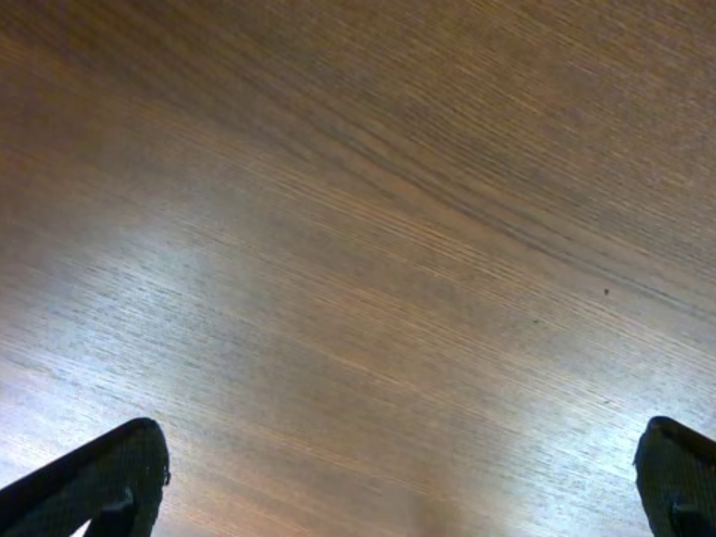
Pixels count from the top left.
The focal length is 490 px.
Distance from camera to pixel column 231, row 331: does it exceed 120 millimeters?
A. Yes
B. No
A

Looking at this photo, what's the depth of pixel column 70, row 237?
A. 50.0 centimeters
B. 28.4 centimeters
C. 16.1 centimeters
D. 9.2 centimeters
B

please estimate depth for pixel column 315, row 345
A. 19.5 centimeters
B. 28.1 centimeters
B

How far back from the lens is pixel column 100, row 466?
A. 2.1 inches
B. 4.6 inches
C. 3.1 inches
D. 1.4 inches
C

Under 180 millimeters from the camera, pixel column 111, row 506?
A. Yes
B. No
A

